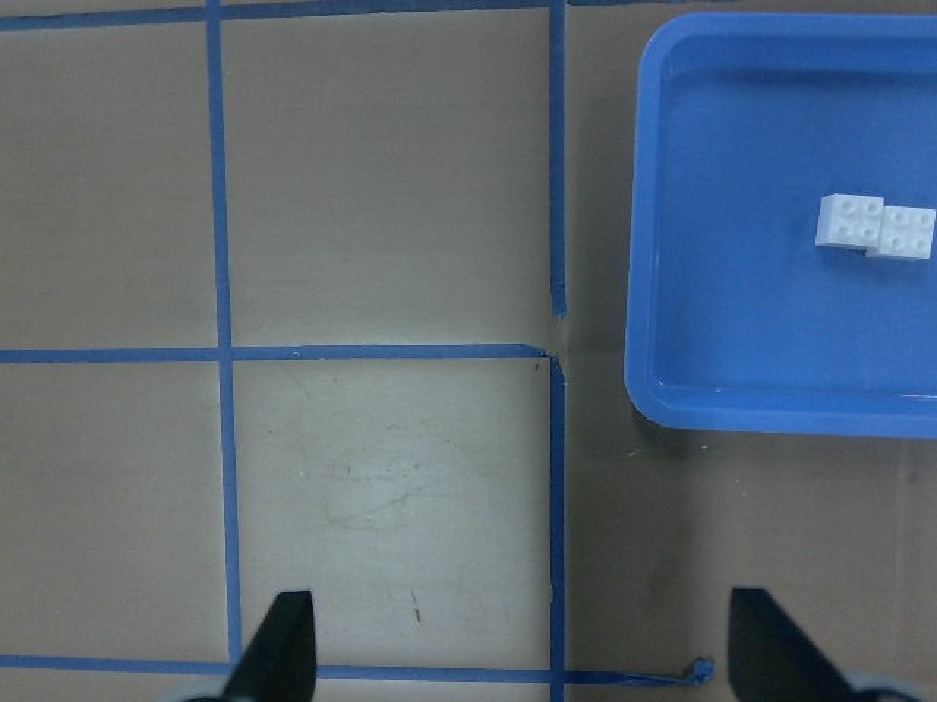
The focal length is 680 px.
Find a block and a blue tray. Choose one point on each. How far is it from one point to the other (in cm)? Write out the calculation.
Block: pixel (851, 218), depth ≈ 44.0 cm
Blue tray: pixel (763, 329), depth ≈ 46.9 cm
Difference in the image plane ≈ 8.4 cm
Depth difference = 46.9 - 44.0 = 2.9 cm
Distance = √(difference in the image plane² + depth difference²) = √(8.4² + 2.9²) = 8.9 cm
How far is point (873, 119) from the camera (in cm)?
45.4
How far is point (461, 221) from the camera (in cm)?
47.9
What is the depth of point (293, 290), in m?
0.49
